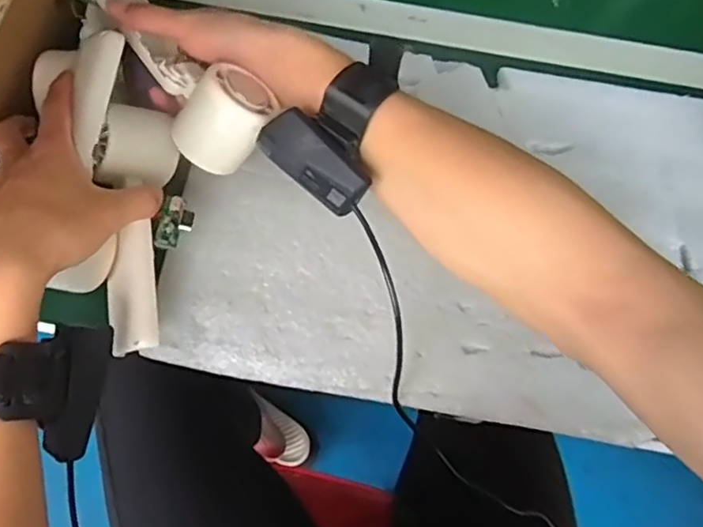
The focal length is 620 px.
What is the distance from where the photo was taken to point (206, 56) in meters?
0.40

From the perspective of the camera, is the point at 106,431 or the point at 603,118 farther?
the point at 106,431

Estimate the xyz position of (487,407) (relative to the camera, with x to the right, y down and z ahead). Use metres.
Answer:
(0.078, 0.086, 0.419)

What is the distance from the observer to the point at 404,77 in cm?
51.5

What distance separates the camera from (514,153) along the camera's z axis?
35.6 cm

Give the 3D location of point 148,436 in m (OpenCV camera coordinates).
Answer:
(-0.190, 0.156, 0.568)

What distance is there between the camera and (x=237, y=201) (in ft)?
1.44

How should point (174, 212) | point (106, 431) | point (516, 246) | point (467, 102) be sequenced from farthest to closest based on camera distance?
point (106, 431), point (467, 102), point (174, 212), point (516, 246)

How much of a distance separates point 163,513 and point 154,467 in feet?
0.13

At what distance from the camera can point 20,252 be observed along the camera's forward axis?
0.29 metres

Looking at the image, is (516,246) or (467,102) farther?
(467,102)

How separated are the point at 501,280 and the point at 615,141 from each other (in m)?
0.22

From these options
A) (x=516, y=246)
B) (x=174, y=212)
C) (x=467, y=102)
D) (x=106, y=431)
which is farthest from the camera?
(x=106, y=431)

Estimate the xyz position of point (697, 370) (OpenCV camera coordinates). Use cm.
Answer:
(13.6, 4.1, 29.0)

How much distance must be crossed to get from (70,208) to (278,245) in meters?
0.15

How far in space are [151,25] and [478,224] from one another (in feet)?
0.81

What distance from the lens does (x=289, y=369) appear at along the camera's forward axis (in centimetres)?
40.4

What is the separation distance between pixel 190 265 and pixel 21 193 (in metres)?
0.13

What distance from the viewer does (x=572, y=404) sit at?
0.43 m

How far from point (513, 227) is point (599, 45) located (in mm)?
319

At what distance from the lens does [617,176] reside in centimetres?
50.6

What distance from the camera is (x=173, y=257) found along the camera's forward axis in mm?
412
